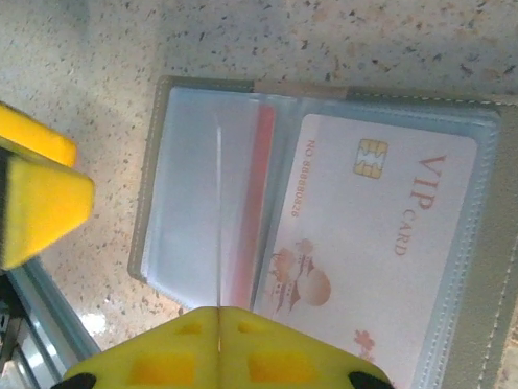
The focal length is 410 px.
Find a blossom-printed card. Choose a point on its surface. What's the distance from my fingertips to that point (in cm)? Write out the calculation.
Where the fingertips would meet: at (220, 328), depth ≈ 9.3 cm
Blossom-printed card: at (374, 198), depth ≈ 12.4 cm
Ahead = object depth − fingertip depth = 12.4 − 9.3 = 3.1 cm
Right of the fingertips ≈ 4.7 cm
Down from the fingertips ≈ -2.8 cm
Distance = √(ahead² + right² + down²) = √(3.1² + 4.7² + (-2.8)²) = 6.3 cm
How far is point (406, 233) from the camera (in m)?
0.118
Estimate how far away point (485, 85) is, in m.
0.114
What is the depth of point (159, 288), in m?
0.193
